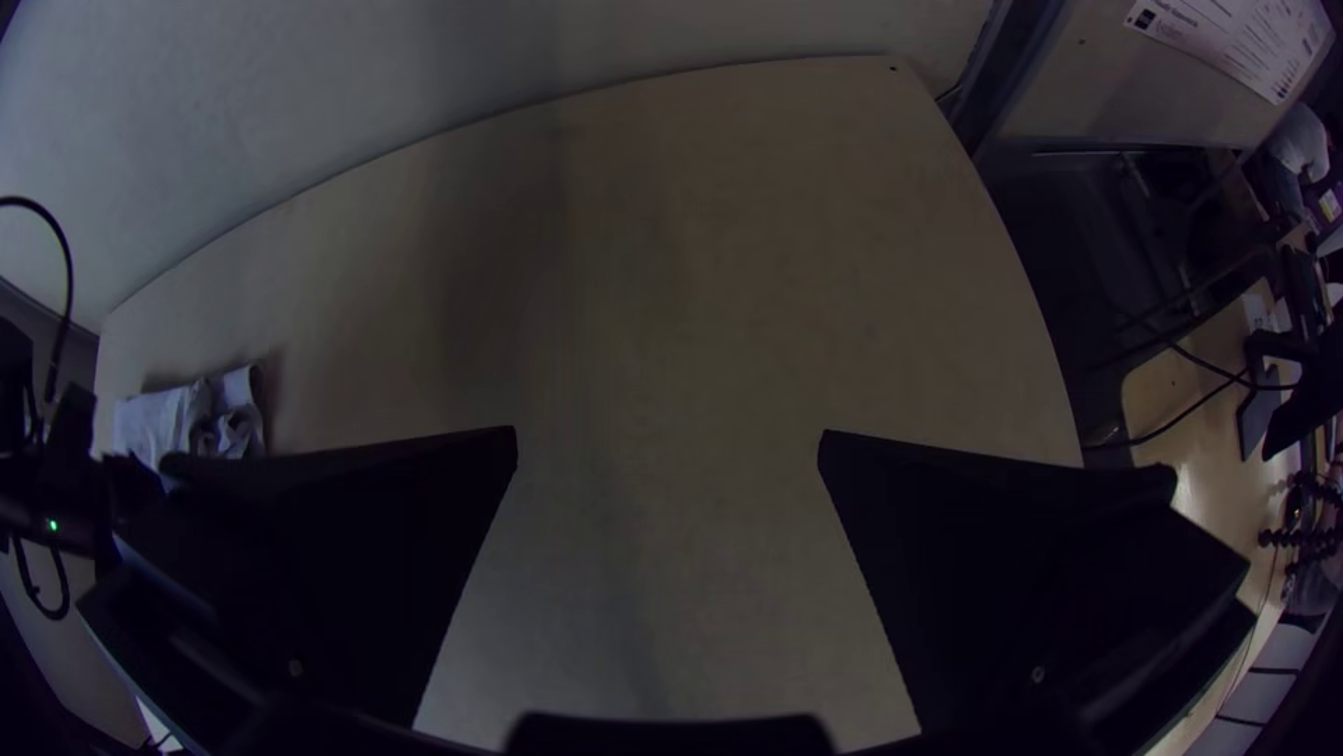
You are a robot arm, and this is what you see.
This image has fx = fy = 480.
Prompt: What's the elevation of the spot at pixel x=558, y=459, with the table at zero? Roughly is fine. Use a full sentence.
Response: Relative to the table, the height of the spot at pixel x=558, y=459 is 0 mm.

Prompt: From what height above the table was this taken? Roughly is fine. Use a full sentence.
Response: The camera is 272 mm above the table.

